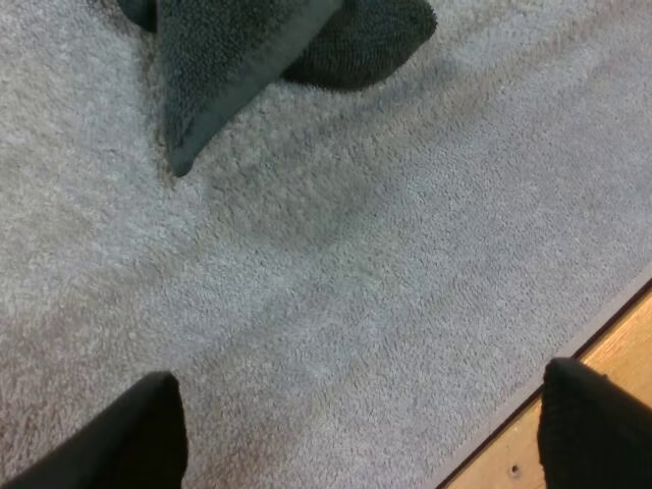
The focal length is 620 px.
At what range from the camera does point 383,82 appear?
0.298m

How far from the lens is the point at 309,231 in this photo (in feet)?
0.893

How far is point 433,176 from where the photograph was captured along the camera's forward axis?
298mm

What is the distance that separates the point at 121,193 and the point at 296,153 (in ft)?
0.250

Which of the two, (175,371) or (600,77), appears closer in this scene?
(175,371)

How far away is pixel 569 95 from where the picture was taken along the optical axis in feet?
1.096

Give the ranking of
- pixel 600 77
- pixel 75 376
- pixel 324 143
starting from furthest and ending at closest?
pixel 600 77
pixel 324 143
pixel 75 376

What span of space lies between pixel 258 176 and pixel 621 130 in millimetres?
206

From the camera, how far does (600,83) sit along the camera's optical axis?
13.50 inches

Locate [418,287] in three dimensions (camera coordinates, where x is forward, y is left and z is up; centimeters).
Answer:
(28.4, -3.7, -1.5)

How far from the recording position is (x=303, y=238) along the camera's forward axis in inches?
10.65

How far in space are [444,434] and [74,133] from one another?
0.656 ft

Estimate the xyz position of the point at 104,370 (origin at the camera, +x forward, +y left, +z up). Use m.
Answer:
(0.236, 0.088, -0.043)

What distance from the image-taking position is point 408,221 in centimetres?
28.9

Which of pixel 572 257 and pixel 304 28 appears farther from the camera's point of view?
pixel 572 257

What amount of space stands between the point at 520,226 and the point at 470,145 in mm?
47

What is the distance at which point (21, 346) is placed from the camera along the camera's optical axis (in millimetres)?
228

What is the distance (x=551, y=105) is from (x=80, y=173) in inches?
9.20

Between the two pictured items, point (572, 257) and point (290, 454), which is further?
point (572, 257)

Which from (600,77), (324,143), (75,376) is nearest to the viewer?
(75,376)

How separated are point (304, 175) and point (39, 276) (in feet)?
0.374

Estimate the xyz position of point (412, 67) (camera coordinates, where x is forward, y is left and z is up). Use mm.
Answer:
(305, -36, 92)

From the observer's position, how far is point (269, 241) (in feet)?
0.871
